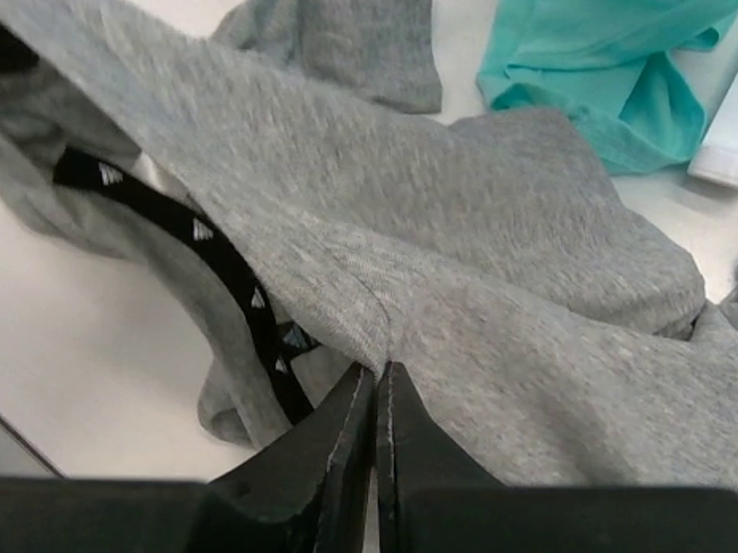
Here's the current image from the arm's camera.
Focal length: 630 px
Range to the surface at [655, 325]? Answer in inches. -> 8.9 inches
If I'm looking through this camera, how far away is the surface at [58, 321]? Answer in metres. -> 0.330 metres
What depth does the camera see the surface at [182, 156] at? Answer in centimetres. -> 14.9 centimetres
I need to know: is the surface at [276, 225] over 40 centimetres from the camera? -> No
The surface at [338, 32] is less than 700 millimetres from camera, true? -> Yes
